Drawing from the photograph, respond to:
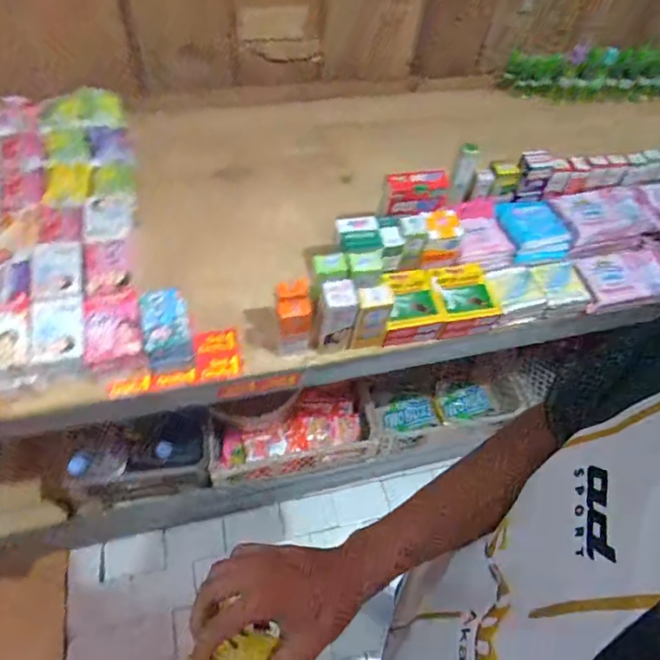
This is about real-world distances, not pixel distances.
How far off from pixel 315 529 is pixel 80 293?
949 millimetres

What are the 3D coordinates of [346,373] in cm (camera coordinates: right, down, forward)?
(2.6, 6.7, 79.7)

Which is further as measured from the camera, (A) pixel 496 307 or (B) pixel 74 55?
(B) pixel 74 55

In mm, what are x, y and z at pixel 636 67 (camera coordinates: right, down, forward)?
(686, -587, 1166)

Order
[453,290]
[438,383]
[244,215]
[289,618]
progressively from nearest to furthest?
[289,618] → [453,290] → [244,215] → [438,383]

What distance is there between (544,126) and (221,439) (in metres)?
1.038

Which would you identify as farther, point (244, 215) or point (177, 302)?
point (244, 215)

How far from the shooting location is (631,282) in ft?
2.754

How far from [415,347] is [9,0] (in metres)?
1.057

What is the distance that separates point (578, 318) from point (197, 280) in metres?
0.633

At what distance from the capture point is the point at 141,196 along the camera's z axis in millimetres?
837

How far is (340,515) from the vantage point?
1.388 meters

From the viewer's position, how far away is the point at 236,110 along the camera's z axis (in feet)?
3.713

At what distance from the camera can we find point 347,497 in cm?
140.9

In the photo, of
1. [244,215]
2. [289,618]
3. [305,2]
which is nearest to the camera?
[289,618]

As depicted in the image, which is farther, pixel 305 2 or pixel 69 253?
pixel 305 2

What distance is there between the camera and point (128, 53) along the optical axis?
3.392 ft

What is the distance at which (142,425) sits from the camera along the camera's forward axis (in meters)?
1.213

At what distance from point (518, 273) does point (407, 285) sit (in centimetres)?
19.3

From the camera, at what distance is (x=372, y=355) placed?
77.3 cm

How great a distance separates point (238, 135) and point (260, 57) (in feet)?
0.635

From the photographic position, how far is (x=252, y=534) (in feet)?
4.460

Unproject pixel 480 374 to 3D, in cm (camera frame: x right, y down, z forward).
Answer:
(41.6, 12.3, 144.0)
